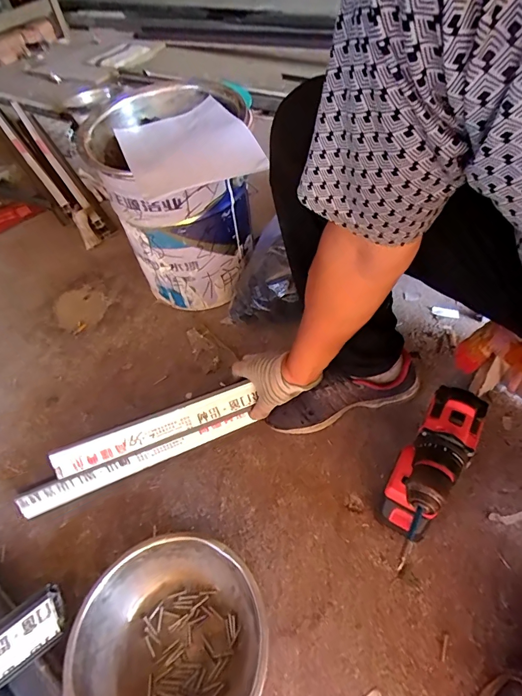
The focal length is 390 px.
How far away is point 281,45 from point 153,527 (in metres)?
2.412

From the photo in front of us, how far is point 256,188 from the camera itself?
81.7cm

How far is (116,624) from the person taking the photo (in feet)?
1.730

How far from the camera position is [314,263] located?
45.5 centimetres

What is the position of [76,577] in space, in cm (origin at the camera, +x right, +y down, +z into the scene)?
(-27.8, 34.6, 59.3)

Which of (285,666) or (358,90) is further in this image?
(285,666)

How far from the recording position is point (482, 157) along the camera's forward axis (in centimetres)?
23.3

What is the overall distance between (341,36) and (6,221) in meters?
1.255

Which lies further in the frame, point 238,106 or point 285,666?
point 238,106

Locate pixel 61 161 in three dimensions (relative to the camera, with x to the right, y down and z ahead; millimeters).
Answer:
(-695, -649, 1371)

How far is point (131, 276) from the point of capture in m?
1.025

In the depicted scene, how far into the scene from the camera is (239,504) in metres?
0.637

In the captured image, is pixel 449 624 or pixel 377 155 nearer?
pixel 377 155

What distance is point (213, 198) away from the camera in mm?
720

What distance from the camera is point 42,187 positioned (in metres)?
1.285

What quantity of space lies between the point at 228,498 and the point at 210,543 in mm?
113

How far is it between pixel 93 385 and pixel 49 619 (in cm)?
42.4

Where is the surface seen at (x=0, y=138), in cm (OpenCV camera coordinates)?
(-101.4, -81.5, 153.1)

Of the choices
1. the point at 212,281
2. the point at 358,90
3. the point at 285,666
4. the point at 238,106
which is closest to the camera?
the point at 358,90

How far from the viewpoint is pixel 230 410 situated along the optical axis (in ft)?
2.130

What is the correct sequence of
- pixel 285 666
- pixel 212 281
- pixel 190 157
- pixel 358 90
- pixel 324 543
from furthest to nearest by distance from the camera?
pixel 212 281
pixel 190 157
pixel 324 543
pixel 285 666
pixel 358 90

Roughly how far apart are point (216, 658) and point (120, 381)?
0.504 metres

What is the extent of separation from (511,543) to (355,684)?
289 millimetres
